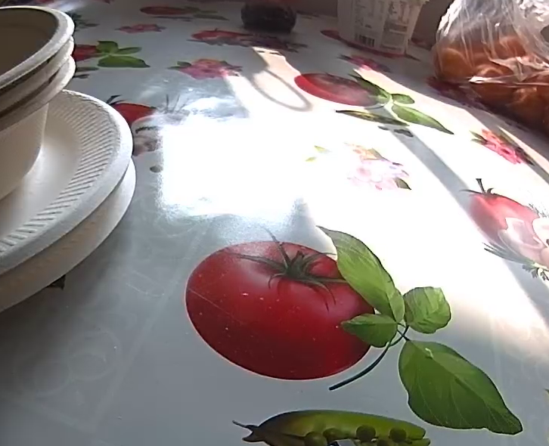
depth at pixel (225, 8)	25.6 inches
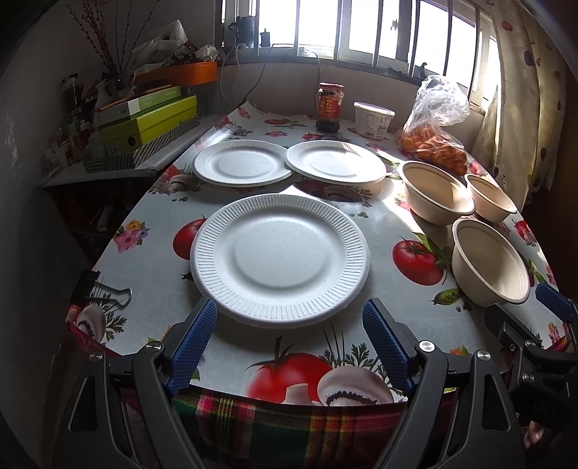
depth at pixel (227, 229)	9.4 inches
